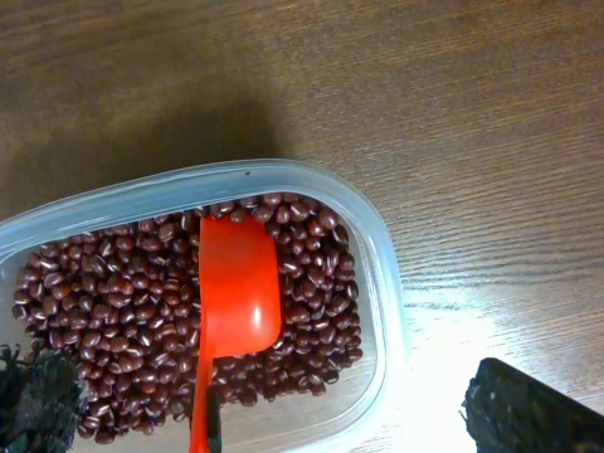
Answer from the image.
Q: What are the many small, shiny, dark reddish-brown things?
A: Beans.
Q: Which of these two is further from the camera: the spot at (x=105, y=127), the reddish-brown beans at (x=107, y=302)? Tell me briefly.
A: The spot at (x=105, y=127).
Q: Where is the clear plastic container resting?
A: The clear plastic container is on a brown wooden surface.
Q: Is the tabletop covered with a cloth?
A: No, it's bare.
